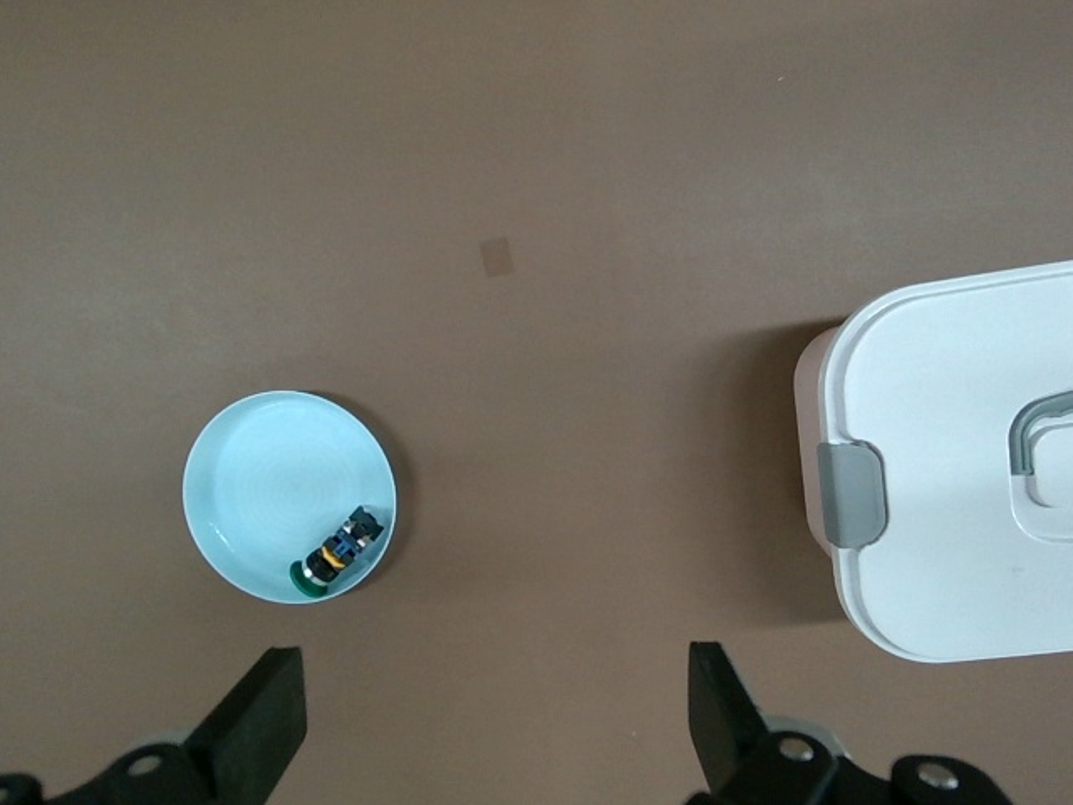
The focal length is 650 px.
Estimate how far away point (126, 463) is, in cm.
57.3
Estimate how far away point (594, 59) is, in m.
0.518
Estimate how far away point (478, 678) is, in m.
0.575
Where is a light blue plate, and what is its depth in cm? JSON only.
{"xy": [285, 462], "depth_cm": 56.2}
